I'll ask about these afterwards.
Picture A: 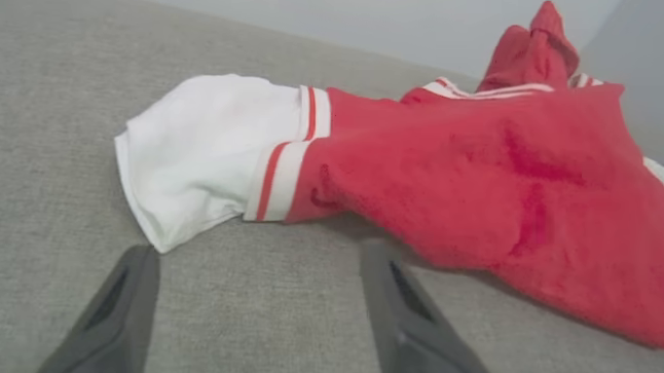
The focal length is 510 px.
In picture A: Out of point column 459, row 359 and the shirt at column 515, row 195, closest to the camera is point column 459, row 359.
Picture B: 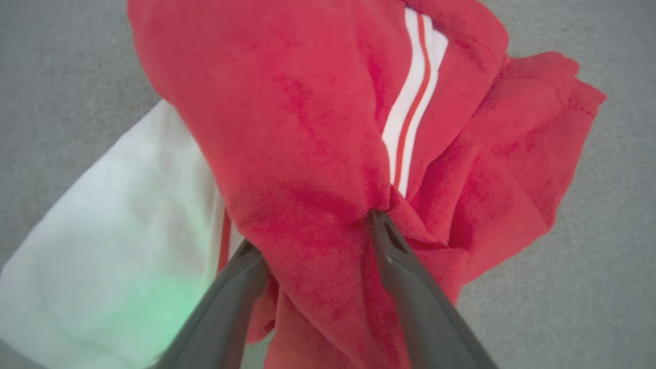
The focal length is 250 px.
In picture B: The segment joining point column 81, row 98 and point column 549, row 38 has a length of three hundred forty-six millimetres.
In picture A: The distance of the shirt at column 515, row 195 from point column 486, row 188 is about seventeen millimetres.
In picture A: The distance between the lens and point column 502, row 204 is two hundred forty-two millimetres.
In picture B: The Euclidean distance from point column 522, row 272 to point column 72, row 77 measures three hundred eighteen millimetres.
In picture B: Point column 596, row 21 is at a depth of two hundred fourteen millimetres.
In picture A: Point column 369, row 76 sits three hundred sixty-two millimetres from the camera.
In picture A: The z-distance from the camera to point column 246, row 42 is three hundred forty-four millimetres.
